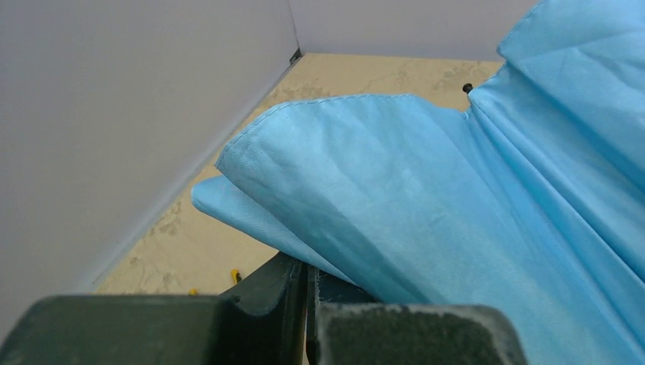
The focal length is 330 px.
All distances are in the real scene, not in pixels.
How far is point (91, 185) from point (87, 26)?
0.772 feet

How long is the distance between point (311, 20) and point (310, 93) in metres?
0.232

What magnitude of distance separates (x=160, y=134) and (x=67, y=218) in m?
0.199

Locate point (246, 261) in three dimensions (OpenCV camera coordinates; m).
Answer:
(-0.122, 0.113, 0.487)

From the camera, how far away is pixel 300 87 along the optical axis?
0.779 meters

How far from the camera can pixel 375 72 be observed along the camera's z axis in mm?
757

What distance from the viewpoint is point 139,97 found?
551mm

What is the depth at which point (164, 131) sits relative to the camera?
1.978ft

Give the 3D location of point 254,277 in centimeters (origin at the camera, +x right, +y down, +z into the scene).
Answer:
(-2.1, 2.6, 9.2)

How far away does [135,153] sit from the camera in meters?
0.561

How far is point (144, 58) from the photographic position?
54.5 centimetres

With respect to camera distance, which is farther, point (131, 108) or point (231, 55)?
point (231, 55)

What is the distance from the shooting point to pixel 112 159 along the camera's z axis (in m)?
0.531

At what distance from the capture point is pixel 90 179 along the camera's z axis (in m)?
0.506

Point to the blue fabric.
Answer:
[426, 198]

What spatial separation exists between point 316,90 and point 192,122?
281 mm

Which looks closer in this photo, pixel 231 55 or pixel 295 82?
pixel 231 55

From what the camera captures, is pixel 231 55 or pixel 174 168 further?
pixel 231 55
